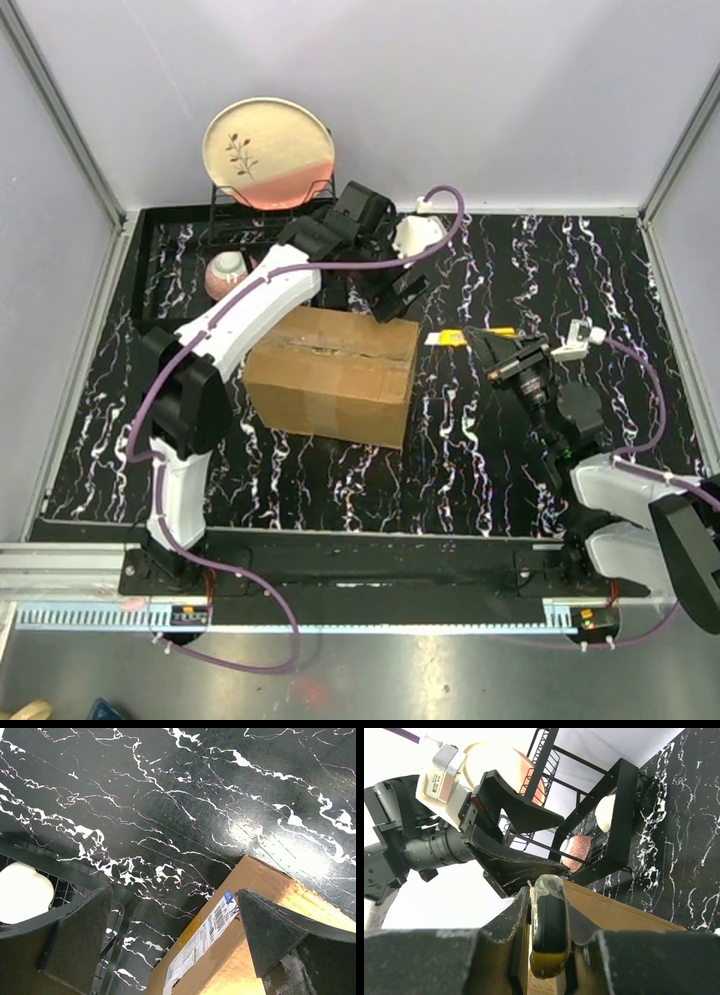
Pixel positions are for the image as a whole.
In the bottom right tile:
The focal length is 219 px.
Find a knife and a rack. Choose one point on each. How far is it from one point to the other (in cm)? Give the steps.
Knife: at (549, 922), depth ≈ 7.1 cm
Rack: at (614, 822), depth ≈ 43.0 cm
Gap across the image ≈ 17.0 cm
Depth gap = 43.0 − 7.1 = 35.9 cm
Distance = √(gap across the image² + depth gap²) = √(17.0² + 35.9²) = 39.7 cm
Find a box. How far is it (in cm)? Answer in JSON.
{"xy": [617, 911], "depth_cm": 23.0}
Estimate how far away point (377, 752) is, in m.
0.843
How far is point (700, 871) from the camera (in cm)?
28.2
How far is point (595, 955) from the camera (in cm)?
3.5
